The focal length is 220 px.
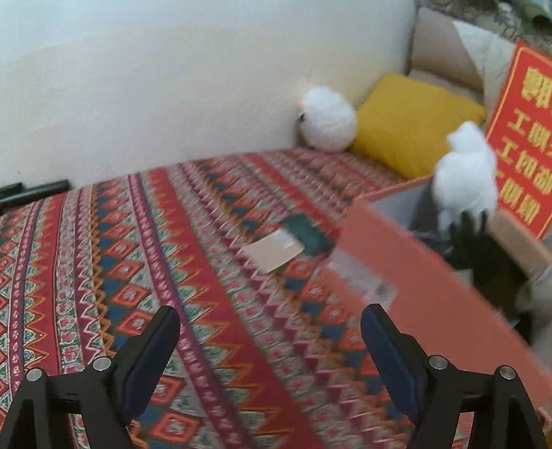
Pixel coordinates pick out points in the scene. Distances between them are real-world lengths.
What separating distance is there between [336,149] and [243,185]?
0.328 m

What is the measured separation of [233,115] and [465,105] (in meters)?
0.642

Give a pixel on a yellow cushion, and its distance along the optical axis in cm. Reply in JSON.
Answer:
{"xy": [412, 123], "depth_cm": 58.6}

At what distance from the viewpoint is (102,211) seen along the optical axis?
14.16 inches

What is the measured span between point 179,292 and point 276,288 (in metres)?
0.114

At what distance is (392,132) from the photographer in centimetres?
60.8

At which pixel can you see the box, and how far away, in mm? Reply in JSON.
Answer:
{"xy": [434, 277], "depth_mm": 184}

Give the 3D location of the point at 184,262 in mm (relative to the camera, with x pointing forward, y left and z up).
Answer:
(307, 116, -48)

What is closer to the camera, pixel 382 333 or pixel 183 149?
pixel 382 333

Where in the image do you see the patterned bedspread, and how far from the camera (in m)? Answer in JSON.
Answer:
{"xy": [146, 241], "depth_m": 0.325}

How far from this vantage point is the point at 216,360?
0.215 meters

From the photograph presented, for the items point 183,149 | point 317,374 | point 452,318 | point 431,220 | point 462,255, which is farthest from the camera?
point 183,149

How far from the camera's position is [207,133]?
0.577 metres

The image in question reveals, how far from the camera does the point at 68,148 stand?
415 millimetres

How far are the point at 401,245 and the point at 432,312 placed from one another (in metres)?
0.070

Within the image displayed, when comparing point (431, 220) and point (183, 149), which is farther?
point (183, 149)

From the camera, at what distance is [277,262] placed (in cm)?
32.7

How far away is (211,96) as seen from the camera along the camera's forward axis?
52.8 cm

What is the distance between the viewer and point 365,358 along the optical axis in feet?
0.758

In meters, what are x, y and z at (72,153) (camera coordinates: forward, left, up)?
(0.425, 0.458, 0.167)
